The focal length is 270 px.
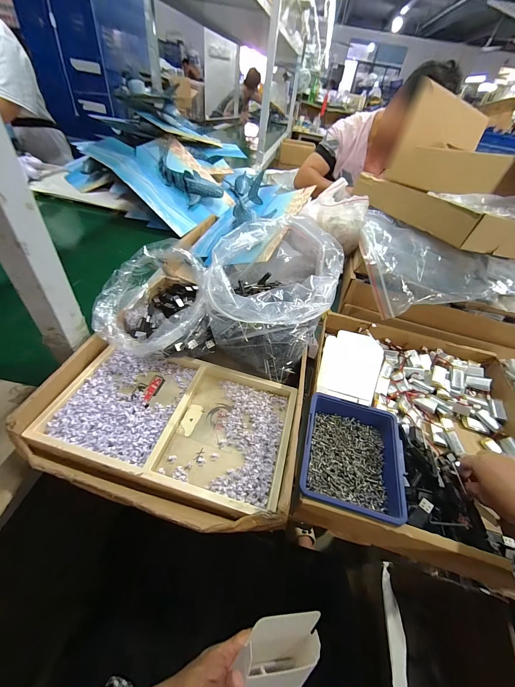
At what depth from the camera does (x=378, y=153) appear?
1160 mm

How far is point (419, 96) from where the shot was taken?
40.72 inches

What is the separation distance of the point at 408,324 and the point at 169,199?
32.13 inches

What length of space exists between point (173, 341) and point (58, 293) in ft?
0.540

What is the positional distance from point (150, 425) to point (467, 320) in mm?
664

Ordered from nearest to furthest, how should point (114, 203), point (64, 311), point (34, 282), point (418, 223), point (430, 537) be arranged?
point (430, 537) < point (34, 282) < point (64, 311) < point (418, 223) < point (114, 203)

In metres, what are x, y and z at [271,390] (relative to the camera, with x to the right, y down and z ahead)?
(0.024, 0.080, 0.449)

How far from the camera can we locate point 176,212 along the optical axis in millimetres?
873

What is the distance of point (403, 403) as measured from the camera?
458 mm

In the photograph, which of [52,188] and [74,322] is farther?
[52,188]

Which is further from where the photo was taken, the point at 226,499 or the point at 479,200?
the point at 479,200

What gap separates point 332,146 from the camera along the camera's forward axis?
1.151 m

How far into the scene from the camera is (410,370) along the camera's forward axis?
498 mm

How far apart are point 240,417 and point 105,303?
0.286 meters

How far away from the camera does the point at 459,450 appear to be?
41.3 cm

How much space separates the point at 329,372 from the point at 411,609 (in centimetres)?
78.6

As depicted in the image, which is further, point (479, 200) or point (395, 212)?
point (395, 212)

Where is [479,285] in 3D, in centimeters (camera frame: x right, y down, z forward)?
(40.3, -10.6, 48.4)

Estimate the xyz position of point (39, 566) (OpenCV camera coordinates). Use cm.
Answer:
(-36.9, 37.8, 45.2)

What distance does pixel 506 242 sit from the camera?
18.91 inches

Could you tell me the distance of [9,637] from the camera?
1.338ft

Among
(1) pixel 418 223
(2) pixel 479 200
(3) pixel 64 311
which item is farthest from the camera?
(1) pixel 418 223

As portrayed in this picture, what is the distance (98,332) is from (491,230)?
67.1 centimetres
